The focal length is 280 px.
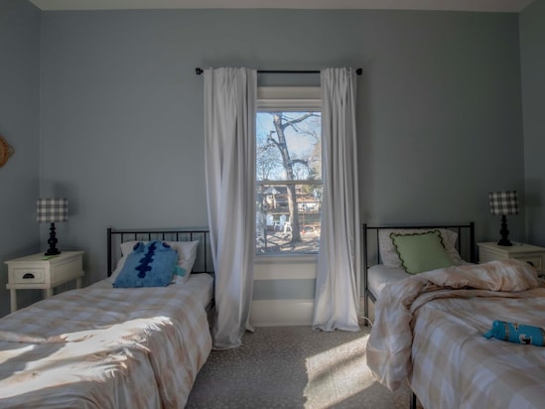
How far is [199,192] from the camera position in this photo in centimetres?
287

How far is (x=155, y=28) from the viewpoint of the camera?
288cm

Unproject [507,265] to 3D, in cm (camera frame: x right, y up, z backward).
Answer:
(155, -40, -174)

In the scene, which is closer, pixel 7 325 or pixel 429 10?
pixel 7 325

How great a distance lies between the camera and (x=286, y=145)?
2.91 metres

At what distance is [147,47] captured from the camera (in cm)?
288

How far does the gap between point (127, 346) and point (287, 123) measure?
2342mm

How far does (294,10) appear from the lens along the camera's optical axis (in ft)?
9.24

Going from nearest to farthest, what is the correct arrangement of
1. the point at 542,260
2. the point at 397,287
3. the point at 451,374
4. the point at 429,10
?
the point at 451,374 < the point at 397,287 < the point at 542,260 < the point at 429,10

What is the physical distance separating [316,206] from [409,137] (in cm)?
121

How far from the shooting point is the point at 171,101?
287 centimetres

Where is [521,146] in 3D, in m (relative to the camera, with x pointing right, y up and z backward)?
(2.65, 0.62, -2.81)

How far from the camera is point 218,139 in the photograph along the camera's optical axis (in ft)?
8.87

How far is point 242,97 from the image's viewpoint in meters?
2.69

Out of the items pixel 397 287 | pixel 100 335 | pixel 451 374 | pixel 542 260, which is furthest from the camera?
pixel 542 260

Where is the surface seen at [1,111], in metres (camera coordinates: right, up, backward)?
(-2.41, 0.83, -2.59)

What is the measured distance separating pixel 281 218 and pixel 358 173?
937 mm

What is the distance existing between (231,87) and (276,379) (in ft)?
8.27

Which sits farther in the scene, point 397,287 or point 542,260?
point 542,260

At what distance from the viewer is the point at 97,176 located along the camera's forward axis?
2.91m

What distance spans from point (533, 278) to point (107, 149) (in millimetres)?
3715

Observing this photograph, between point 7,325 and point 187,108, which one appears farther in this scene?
point 187,108

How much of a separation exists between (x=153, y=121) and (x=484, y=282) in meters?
3.11
